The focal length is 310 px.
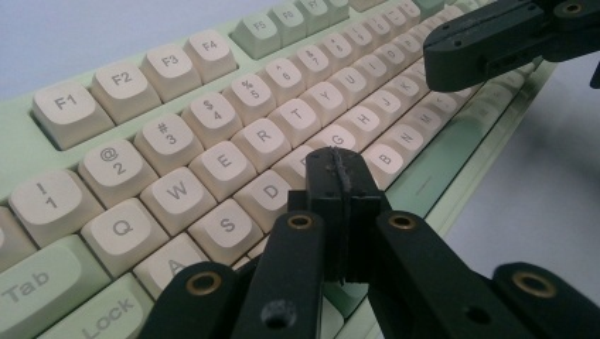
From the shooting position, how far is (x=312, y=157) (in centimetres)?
9.2

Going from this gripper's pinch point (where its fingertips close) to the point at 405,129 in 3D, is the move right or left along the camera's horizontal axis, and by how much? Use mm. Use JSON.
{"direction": "right", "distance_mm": 38}

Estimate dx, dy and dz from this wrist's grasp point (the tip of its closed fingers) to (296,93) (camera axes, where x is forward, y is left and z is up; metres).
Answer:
(0.025, 0.011, 0.036)

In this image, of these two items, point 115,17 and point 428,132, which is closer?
point 428,132

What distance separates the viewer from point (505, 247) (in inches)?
6.08

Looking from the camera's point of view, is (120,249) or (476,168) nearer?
(120,249)

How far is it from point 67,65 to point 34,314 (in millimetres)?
131

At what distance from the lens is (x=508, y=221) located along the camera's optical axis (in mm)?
164

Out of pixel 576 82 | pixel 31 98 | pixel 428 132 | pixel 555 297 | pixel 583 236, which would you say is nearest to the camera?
pixel 555 297

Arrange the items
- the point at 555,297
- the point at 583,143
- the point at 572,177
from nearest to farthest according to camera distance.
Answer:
1. the point at 555,297
2. the point at 572,177
3. the point at 583,143

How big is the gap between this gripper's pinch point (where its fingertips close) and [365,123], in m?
0.037

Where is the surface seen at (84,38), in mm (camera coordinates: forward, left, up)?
(167, 118, 72)

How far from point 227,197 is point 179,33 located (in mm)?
131

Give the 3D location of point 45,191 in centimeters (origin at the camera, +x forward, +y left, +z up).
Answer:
(8.6, 7.1, -0.6)

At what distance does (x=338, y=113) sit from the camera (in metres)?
0.139

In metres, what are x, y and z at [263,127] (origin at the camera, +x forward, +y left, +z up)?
(0.120, 0.014, 0.016)

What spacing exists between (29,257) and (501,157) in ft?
0.748

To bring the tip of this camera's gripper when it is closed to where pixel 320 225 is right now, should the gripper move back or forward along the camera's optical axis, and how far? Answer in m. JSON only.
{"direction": "back", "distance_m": 0.041}

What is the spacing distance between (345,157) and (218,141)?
5.0 centimetres

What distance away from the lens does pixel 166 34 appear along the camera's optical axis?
182mm

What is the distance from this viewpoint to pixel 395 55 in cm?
16.7

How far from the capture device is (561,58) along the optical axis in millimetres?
115

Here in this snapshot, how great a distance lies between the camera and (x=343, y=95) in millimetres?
144

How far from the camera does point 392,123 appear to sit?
146mm

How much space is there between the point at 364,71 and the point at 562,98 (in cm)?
20.1
